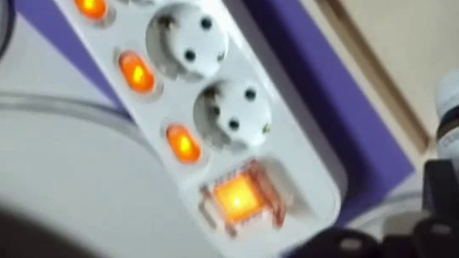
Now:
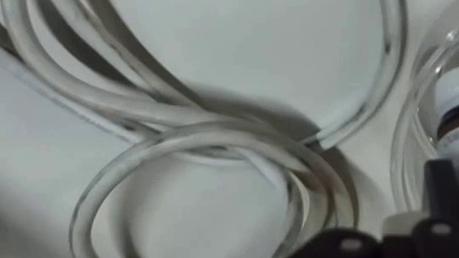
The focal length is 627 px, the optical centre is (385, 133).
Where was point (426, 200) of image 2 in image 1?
on the gripper
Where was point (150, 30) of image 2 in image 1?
out of view
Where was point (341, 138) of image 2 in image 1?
out of view
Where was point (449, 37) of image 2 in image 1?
out of view
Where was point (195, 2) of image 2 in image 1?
out of view
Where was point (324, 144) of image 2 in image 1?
out of view
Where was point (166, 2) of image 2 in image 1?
out of view
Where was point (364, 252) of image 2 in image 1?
on the gripper
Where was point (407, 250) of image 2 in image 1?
on the gripper
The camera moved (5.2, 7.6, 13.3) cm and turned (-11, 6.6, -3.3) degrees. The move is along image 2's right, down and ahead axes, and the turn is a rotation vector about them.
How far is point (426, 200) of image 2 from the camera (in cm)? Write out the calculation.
Same point in image 1: it moves with the camera, so can't triangulate
Estimated depth ≈ 15.6 cm
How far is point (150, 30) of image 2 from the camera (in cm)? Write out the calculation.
Same point in image 1: out of view, so can't triangulate
Estimated depth ≈ 25.2 cm
